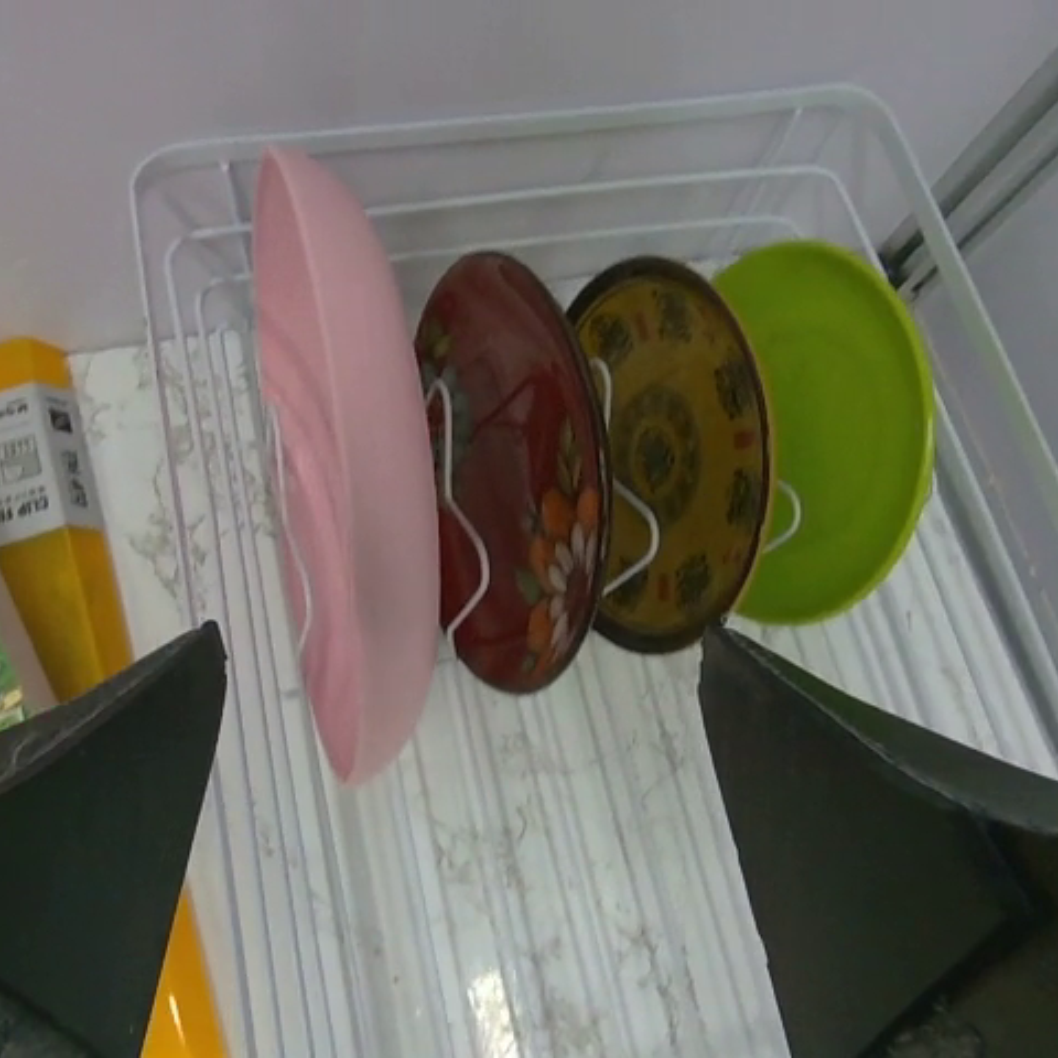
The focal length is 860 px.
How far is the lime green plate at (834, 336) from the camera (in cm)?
32.7
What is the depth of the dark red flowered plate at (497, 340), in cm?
28.8
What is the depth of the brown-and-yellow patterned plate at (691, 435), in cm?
31.4
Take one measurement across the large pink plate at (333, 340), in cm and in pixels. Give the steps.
Real size ≈ 15.7 cm
Opposite edges: (309, 159), (394, 757)
Size in pixels = √((394 - 309)² + (757 - 159)²) = 604 px
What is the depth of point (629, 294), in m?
0.341
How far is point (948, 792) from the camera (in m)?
0.078
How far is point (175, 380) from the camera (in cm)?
40.9
